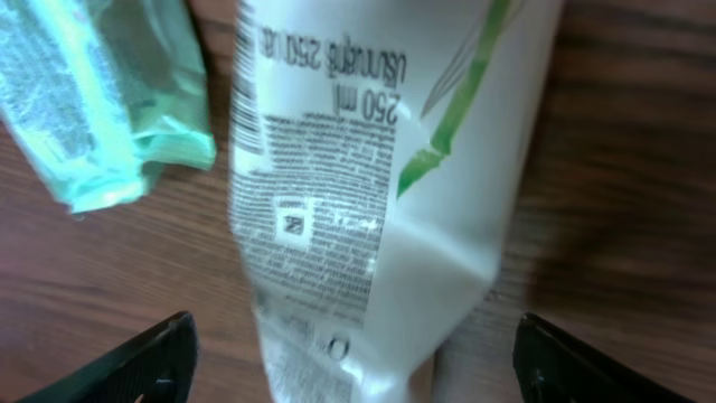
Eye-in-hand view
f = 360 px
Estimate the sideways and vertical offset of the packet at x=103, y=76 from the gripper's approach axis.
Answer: left 63 millimeters, up 62 millimeters
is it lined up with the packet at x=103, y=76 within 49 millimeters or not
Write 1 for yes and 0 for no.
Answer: 0
